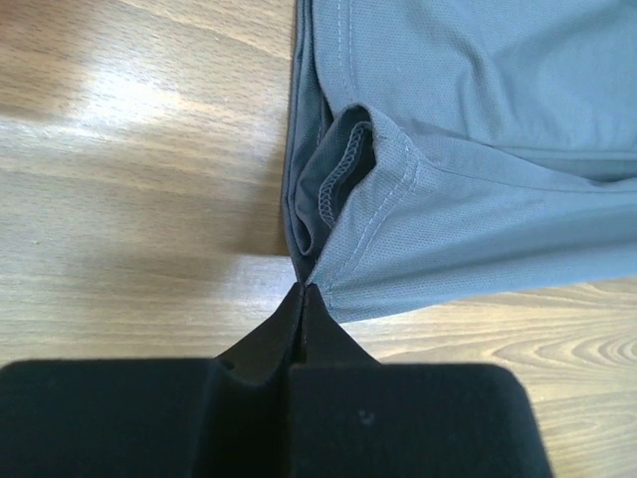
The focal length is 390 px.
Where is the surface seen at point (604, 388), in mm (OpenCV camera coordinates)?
(254, 130, 345)

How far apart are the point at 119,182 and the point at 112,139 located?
1.7 cm

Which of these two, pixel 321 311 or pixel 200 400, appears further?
pixel 321 311

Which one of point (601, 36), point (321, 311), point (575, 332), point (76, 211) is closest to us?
point (321, 311)

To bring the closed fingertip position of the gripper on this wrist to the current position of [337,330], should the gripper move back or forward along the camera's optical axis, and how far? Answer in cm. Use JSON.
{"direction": "back", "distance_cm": 5.2}

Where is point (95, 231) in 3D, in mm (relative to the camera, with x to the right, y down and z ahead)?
(-91, -5, 156)

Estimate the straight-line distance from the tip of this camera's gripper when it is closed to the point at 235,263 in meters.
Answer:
0.048

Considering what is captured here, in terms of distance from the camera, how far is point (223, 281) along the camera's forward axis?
0.597 feet

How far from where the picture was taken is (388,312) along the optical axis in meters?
0.199

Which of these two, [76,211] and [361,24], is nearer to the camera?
[76,211]

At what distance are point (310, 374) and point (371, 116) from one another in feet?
0.453

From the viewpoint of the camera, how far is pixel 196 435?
0.033 m

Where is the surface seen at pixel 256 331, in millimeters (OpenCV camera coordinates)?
(-16, 22, 97)

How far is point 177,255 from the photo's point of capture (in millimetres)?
171

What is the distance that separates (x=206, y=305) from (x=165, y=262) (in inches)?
1.09

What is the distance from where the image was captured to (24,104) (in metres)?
0.138

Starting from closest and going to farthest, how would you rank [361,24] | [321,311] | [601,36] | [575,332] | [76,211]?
[321,311] → [76,211] → [361,24] → [601,36] → [575,332]

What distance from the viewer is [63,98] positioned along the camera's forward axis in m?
0.142

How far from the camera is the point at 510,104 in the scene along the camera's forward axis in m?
0.218

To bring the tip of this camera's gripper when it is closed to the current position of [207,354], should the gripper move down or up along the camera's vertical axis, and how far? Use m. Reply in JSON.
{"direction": "down", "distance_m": 0.034}

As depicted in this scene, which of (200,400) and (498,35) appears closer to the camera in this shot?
(200,400)

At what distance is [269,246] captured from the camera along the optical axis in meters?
0.187

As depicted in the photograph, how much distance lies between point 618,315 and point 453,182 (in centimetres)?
23.5

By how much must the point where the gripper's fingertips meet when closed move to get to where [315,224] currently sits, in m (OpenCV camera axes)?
(0.004, -0.027, 0.027)

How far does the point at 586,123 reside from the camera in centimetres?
24.6

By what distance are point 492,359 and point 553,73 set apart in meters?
0.189

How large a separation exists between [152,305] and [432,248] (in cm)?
14.0
